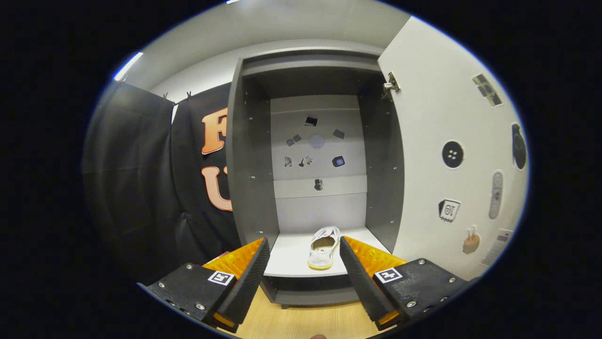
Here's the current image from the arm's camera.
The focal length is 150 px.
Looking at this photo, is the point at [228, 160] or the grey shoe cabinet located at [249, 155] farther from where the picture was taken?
The grey shoe cabinet located at [249, 155], it's more distant.
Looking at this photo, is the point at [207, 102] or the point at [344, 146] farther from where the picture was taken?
The point at [207, 102], it's more distant.
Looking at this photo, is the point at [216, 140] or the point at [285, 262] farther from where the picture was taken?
The point at [216, 140], it's more distant.
